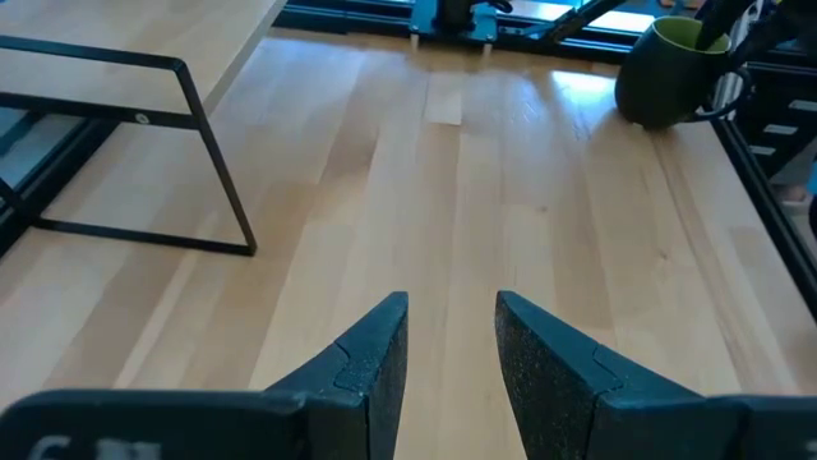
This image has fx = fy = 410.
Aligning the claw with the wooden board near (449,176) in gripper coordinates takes 29 millimetres to the right and 39 millimetres down.
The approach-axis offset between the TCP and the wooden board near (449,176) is 346 millimetres.
